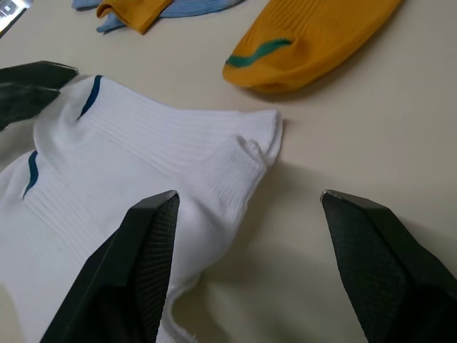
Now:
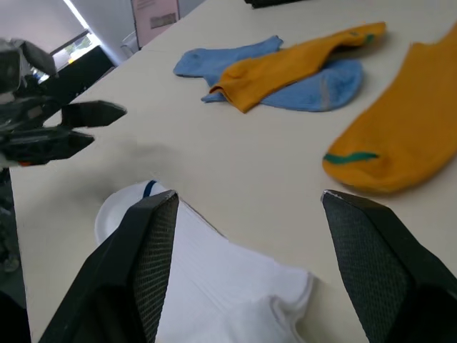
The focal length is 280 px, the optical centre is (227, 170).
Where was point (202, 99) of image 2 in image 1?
[98, 30]
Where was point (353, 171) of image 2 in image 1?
[258, 69]
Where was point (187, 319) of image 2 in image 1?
hidden
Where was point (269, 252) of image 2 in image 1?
hidden
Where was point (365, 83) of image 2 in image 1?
out of view
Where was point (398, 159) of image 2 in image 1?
[316, 41]
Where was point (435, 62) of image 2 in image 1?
out of view
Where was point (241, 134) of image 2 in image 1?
[139, 60]
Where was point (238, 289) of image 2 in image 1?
hidden
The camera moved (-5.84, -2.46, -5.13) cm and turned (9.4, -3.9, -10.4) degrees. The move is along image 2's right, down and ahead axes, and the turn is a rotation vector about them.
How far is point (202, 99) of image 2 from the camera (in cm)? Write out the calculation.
In image 1: (98, 30)
Lens distortion: small
With the camera's turn undone = (98, 30) rotated by (-9.4, 3.9, 10.4) degrees = (149, 69)
Shift in x = 149 − 202 = -53 px
Pixels from centre = 149 − 227 = -78 px
Depth = (focal length × move right − pixels from centre × move ahead) / shift = (280 × (-5.84) − (-78) × (-5.13)) / (-53) = (-1635.2 − 400.14) / (-53) = -2035.34 / (-53) = 38.4 cm
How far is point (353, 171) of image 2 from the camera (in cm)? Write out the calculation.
In image 1: (258, 69)
Lens distortion: small
With the camera's turn undone = (258, 69) rotated by (-9.4, 3.9, 10.4) degrees = (289, 126)
Shift in x = 289 − 353 = -64 px
Pixels from centre = 289 − 227 = 62 px
Depth = (focal length × move right − pixels from centre × move ahead) / shift = (280 × (-5.84) − 62 × (-5.13)) / (-64) = (-1635.2 − (-318.06)) / (-64) = -1317.14 / (-64) = 20.6 cm
